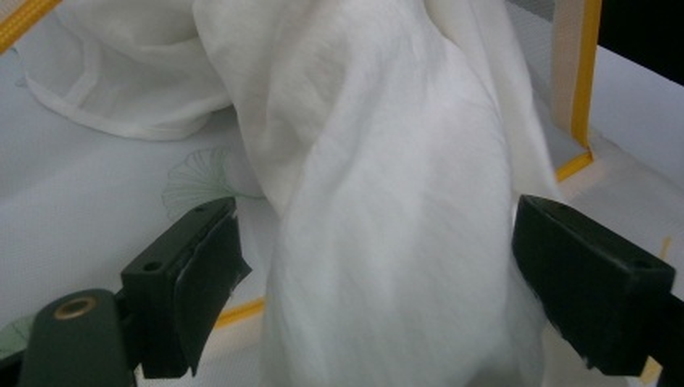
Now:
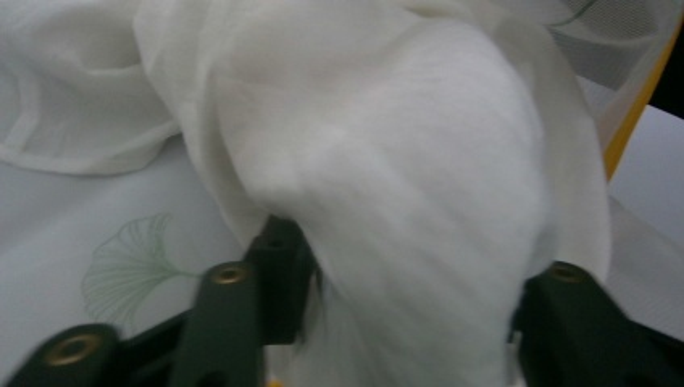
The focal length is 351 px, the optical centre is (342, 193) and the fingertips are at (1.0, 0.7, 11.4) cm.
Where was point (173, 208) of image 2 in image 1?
[228, 144]
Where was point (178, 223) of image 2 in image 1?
[235, 155]
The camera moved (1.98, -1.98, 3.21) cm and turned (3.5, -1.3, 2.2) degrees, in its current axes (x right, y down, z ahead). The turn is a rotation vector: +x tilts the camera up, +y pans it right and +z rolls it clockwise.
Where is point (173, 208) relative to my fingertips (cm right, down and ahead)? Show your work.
Match in image 1: (228, 144)
Lens distortion: small
With the camera's turn undone = (228, 144) rotated by (-3.5, 1.3, -2.2) degrees = (236, 170)
Shift in x = 236 - 173 = 63 px
Pixels from centre = 236 - 342 = -106 px
Depth = (focal length · move right - pixels from centre · move ahead) / shift = (351 · 1.98 - (-106) · 3.21) / 63 = (694.98 - (-340.26)) / 63 = 1035.24 / 63 = 16.4 cm
Right of the camera = (x - centre x) · depth / focal length = (173 - 342) · 16.4 / 351 = -7.9 cm
Down from the camera = (y - centre y) · depth / focal length = (208 - 193) · 16.4 / 351 = 0.7 cm
Offset = (right, down, depth) - fingertips = (-7.9, 0.7, 16.4) - (1.0, 0.7, 11.4) = (-8.9, 0.0, 5.0) cm
Is that point where the fingertips would close? no
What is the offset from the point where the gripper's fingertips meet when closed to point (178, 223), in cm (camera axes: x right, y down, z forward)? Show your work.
Match in image 1: (235, 155)
Lens distortion: small
With the camera's turn undone = (235, 155) rotated by (-3.5, 1.3, -2.2) degrees = (243, 181)
Shift in x = 243 - 178 = 65 px
Pixels from centre = 243 - 342 = -99 px
Depth = (focal length · move right - pixels from centre · move ahead) / shift = (351 · 1.98 - (-99) · 3.21) / 65 = (694.98 - (-317.79)) / 65 = 1012.77 / 65 = 15.6 cm
Right of the camera = (x - centre x) · depth / focal length = (178 - 342) · 15.6 / 351 = -7.3 cm
Down from the camera = (y - centre y) · depth / focal length = (223 - 193) · 15.6 / 351 = 1.3 cm
Offset = (right, down, depth) - fingertips = (-7.3, 1.3, 15.6) - (1.0, 0.7, 11.4) = (-8.3, 0.6, 4.2) cm
Is that point where the fingertips would close? no
